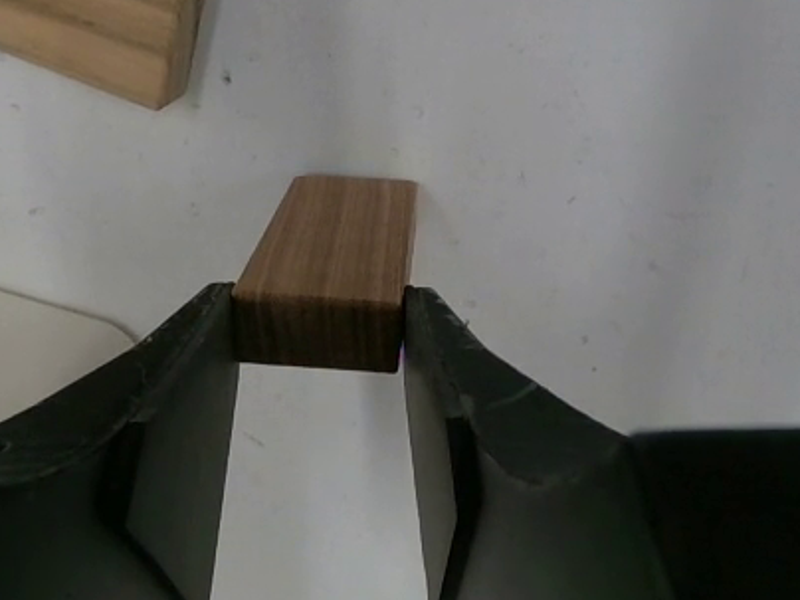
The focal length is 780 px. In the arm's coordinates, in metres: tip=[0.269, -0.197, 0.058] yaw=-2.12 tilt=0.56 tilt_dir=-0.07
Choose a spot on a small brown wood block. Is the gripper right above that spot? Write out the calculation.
Small brown wood block: at (317, 296)
Going straight down, the gripper lands at: (317, 303)
Offset right in the picture ≈ 0.003 m
Offset up in the picture ≈ 0.008 m
Picture right, in the arm's axes = (cos(yaw), sin(yaw)) = (cos(-2.12), sin(-2.12)) = (-0.522, -0.853)
Picture up, in the arm's axes = (-sin(yaw), cos(yaw)) = (0.853, -0.522)
Move = offset right × picture right + offset up × picture up = 0.003 × (-0.522, -0.853) + 0.008 × (0.853, -0.522) = (0.005, -0.007) m
Target = tip + move = (0.269, -0.197) + (0.005, -0.007) = (0.274, -0.204) m
Length of the move = √(0.005² + (-0.007)²) = 0.009 m
Lined up (within 0.02 m)? 0.009 < 0.02, so yes
